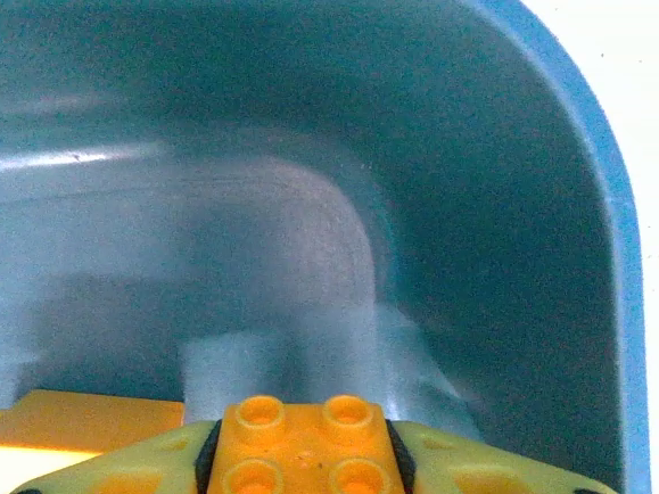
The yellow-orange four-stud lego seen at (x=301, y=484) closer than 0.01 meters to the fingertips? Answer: No
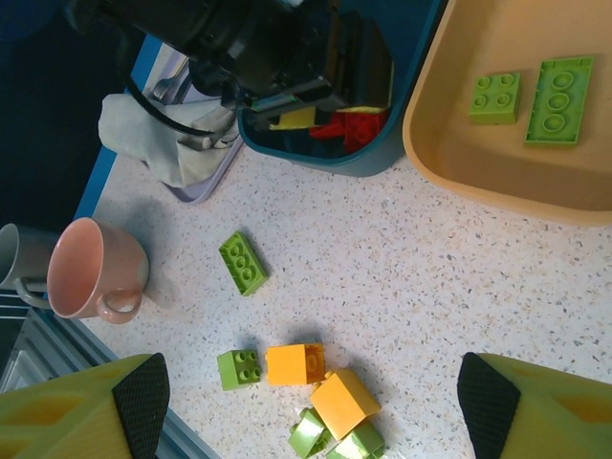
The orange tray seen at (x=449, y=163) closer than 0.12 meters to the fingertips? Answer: No
